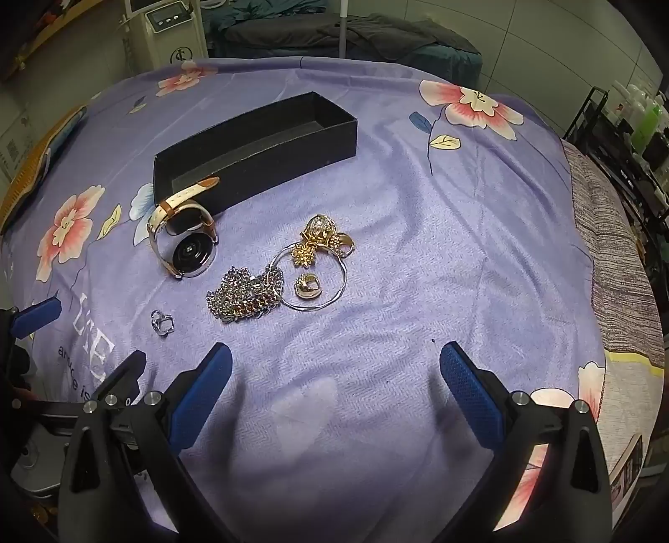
Question: Compare the depth of point [438, 231] and point [247, 476]; which is closer to the camera?
Answer: point [247, 476]

Question: How long would a straight line from point [181, 83] to point [247, 476] be, in cm? No need to be exact. Leave out the unit.
Answer: 71

Question: Judging from the image, how far is point [502, 277] from point [438, 231], in cm? No need to be exact. Leave out the unit.
Answer: 6

Question: i need the depth for point [404, 428]
[cm] No need to be exact. Leave out the unit.
Answer: 12

Question: How far apart, point to point, are point [169, 322] and point [404, 428], in cm? No need to be exact. Leave out the unit.
Answer: 18

Question: Let me know the depth of point [502, 277]. [cm] No need to be exact. Leave out the unit.
Answer: 16

Question: Which is nearest the camera out of point [430, 460] and point [181, 83]?
Answer: point [430, 460]

